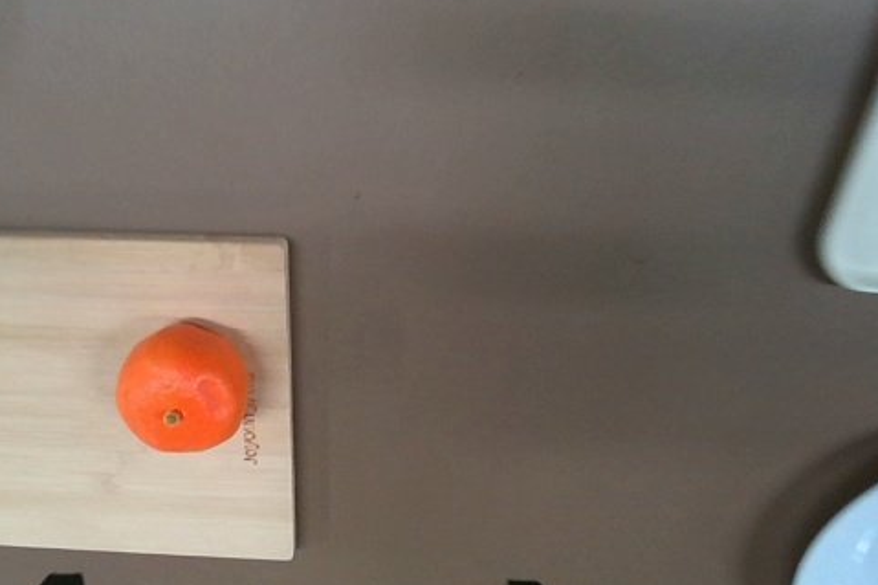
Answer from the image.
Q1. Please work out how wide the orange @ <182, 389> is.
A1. 7.1 cm

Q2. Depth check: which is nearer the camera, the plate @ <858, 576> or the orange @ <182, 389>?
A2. the orange

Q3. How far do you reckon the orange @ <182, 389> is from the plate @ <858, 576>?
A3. 47.9 cm

